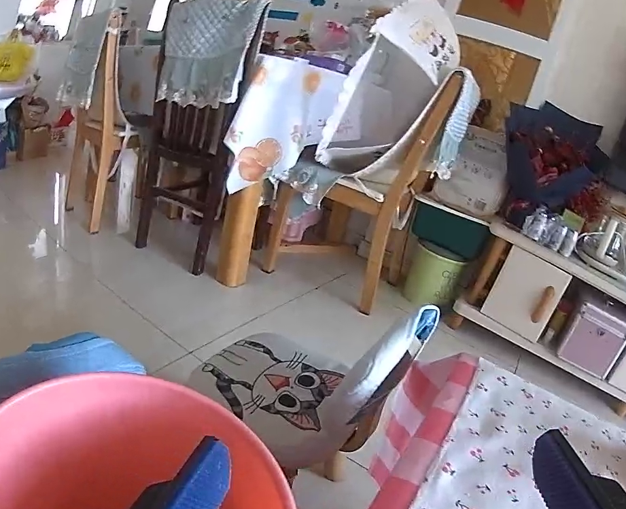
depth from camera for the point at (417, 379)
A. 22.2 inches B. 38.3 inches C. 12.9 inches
A
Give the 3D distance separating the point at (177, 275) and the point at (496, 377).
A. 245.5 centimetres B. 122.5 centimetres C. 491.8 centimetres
B
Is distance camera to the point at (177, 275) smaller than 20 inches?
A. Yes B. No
B
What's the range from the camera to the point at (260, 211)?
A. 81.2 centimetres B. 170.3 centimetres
B
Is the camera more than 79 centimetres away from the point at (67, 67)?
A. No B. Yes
B
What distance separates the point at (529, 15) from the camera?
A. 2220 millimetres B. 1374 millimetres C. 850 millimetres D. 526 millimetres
B
